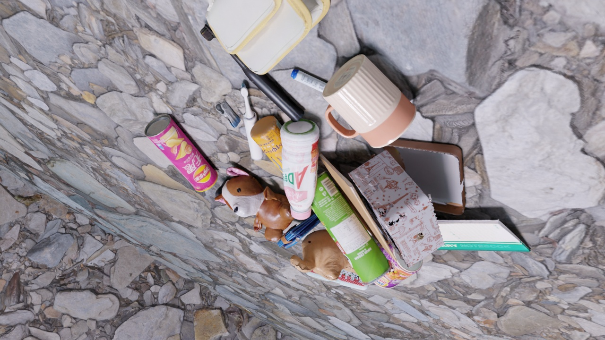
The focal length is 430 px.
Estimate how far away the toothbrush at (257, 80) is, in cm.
70.3
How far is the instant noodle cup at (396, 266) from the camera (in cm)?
98.4
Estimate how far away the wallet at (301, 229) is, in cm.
107.9
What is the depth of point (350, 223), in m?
0.839
